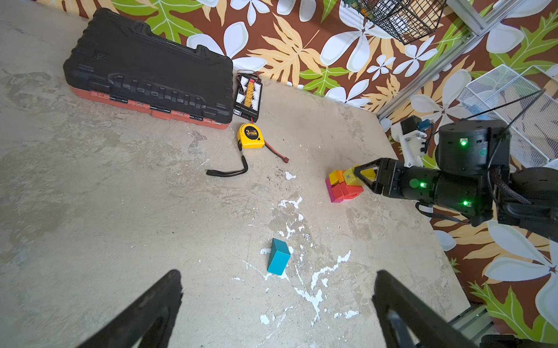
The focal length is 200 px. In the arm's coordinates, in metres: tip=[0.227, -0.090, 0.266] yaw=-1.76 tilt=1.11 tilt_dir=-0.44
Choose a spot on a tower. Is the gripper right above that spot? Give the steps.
Tower: pixel (342, 188)
Where the gripper would land: (196, 304)
Offset right in the picture ≈ 0.281 m
Offset up in the picture ≈ 0.223 m
Picture right, in the arm's axes = (cos(yaw), sin(yaw)) = (cos(-1.76), sin(-1.76)) = (-0.188, -0.982)
Picture up, in the arm's axes = (-sin(yaw), cos(yaw)) = (0.982, -0.188)
Move = offset right × picture right + offset up × picture up = 0.281 × (-0.188, -0.982) + 0.223 × (0.982, -0.188) = (0.166, -0.318) m
Goal = tip + move = (0.227, -0.090) + (0.166, -0.318) = (0.393, -0.408) m
Length of the move = √(0.166² + (-0.318)²) = 0.359 m
Lined up (within 0.02 m)? 0.359 ≥ 0.02, so no
